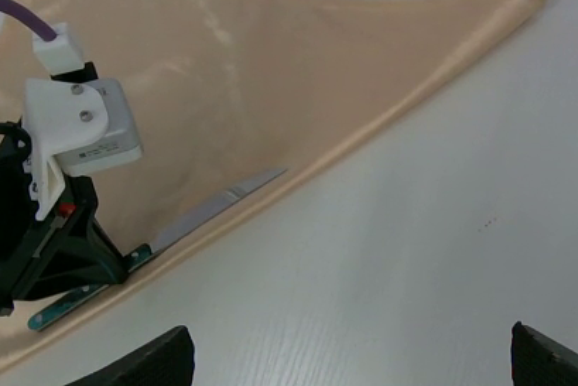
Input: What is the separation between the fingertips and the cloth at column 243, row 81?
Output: roughly 0.338 m
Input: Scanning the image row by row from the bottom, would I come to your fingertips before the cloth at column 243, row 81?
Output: yes
